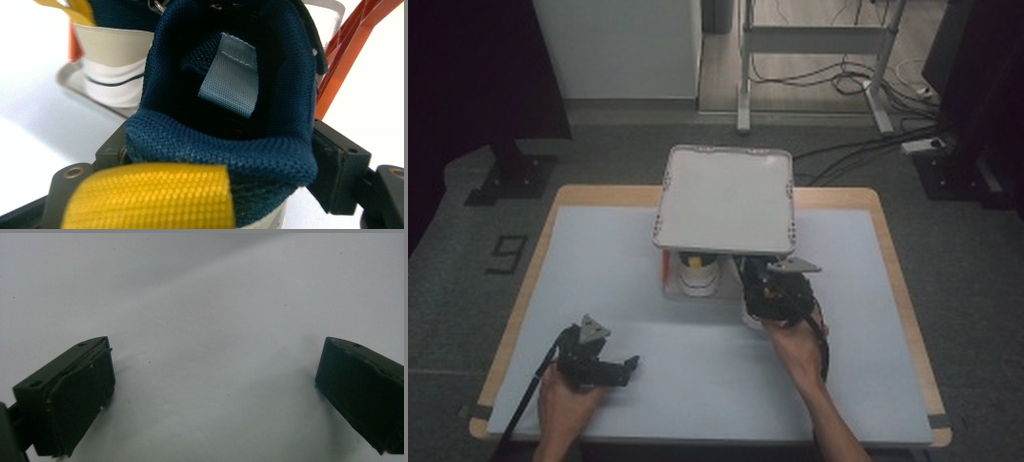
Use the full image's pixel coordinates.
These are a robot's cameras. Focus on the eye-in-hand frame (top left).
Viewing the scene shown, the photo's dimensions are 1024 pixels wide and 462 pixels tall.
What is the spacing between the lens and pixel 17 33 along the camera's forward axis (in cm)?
27.6

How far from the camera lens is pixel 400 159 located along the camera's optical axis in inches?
6.04

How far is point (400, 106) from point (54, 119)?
0.311 m

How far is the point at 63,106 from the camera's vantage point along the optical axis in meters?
0.202

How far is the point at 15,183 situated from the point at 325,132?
21.9 cm

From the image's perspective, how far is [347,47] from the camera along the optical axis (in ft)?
0.381

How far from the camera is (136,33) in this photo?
0.152m

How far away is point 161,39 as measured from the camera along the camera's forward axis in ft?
0.258

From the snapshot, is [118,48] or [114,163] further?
[118,48]

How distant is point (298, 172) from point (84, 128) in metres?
0.186

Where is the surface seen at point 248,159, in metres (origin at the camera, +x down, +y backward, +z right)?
(0.013, -0.059, 0.014)

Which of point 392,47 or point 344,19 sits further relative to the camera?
point 344,19

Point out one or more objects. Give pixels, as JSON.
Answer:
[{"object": "navy shoe", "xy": [223, 119]}]

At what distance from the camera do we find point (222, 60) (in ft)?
0.294

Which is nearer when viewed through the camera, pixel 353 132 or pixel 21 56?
pixel 353 132

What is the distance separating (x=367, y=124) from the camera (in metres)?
0.170

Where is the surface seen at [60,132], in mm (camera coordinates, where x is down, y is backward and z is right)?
(17, -186, -127)

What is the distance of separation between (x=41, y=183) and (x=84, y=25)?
0.126 meters
